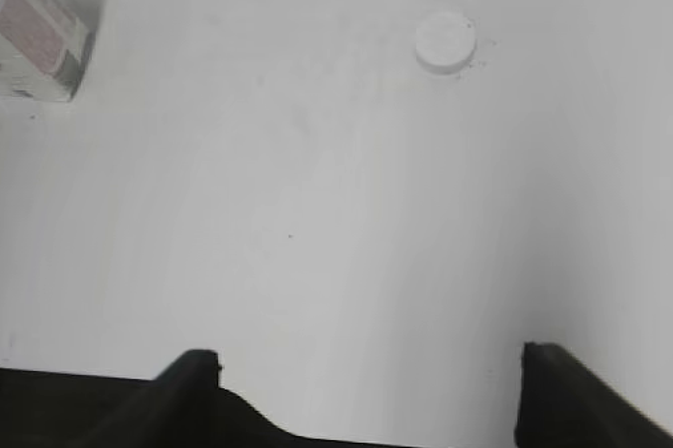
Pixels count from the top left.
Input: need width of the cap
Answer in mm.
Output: 40 mm
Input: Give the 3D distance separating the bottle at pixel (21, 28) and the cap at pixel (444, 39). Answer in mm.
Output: 250 mm
